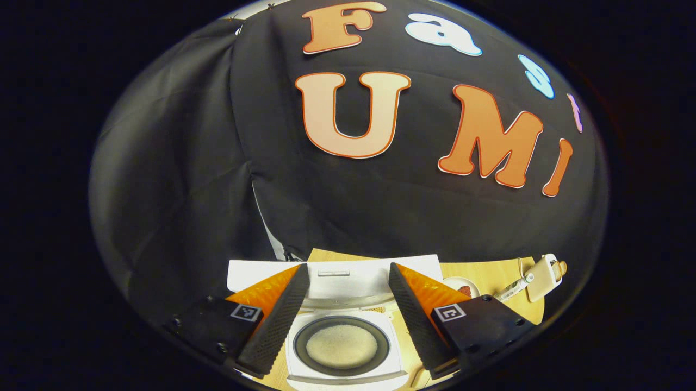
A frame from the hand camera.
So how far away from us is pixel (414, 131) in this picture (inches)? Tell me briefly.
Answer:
Estimated at 16.7 in.
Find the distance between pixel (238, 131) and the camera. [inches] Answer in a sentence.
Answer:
Pixel (238, 131) sits about 21.8 in away.
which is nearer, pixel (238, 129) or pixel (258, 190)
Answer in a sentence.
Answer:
The closer one is pixel (238, 129).
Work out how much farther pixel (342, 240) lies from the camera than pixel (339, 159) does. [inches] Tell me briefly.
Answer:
9.1 in more distance.
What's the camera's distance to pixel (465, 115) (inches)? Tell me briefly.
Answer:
Maybe 13.5 in.
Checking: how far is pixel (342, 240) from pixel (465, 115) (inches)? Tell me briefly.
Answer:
Straight line: 29.2 in.
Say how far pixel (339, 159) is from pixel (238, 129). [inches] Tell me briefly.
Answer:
Roughly 17.5 in in a straight line.
